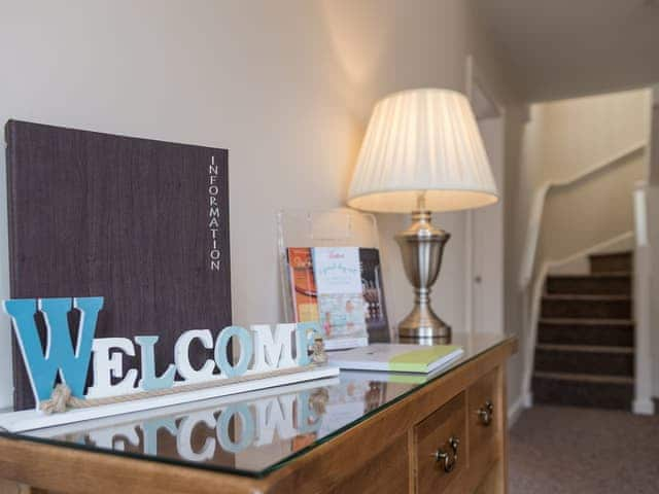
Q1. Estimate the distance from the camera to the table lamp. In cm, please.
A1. 176 centimeters

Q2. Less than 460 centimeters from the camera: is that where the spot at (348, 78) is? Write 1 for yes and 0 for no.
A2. 1

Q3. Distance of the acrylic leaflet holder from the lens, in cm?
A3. 170 centimeters

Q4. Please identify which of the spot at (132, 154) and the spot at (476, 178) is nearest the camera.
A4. The spot at (132, 154)

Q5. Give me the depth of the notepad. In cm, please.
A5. 146 centimeters

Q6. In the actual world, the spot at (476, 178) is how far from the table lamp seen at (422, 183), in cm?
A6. 12 centimeters

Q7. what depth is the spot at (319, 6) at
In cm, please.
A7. 185 centimeters

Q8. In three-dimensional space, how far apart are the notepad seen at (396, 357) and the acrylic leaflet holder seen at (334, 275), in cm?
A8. 29 centimeters

